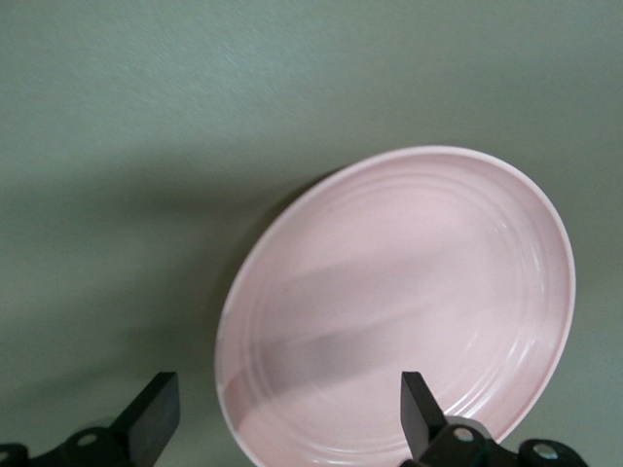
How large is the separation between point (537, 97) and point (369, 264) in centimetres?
12.7

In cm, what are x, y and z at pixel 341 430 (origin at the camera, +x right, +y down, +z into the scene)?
(1.5, 11.0, 21.4)

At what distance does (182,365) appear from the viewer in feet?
0.61

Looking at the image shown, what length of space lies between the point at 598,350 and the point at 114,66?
338 millimetres

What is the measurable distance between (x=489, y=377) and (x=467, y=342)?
1.05 inches

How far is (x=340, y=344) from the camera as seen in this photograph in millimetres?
204

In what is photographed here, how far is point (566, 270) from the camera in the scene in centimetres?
20.5

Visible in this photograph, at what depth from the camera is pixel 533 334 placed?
221 mm

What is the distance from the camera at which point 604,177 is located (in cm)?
22.7

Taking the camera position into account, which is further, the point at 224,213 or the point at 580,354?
the point at 580,354

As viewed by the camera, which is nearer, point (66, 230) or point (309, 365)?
point (66, 230)

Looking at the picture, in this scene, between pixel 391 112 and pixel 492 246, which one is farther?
pixel 492 246

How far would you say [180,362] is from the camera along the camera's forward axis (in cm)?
18.5

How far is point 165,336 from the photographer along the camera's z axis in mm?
179

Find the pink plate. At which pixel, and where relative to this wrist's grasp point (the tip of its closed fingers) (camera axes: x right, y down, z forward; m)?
(409, 302), offset (0.063, -0.027, 0.044)

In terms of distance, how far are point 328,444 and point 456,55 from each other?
0.704 ft

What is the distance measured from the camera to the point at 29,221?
15.1cm

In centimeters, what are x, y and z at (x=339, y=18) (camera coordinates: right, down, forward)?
(1.1, -9.5, 16.2)
